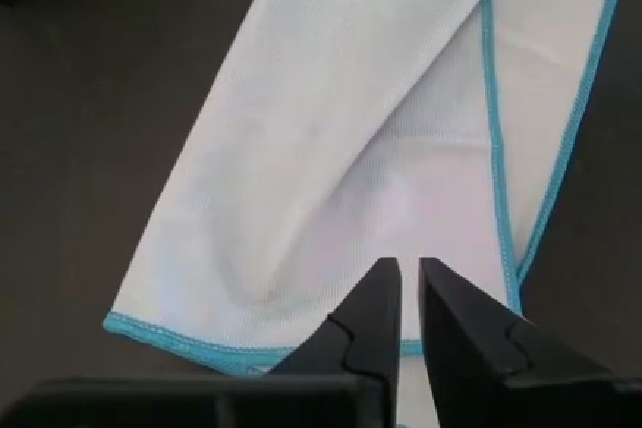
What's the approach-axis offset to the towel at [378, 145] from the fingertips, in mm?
124 millimeters
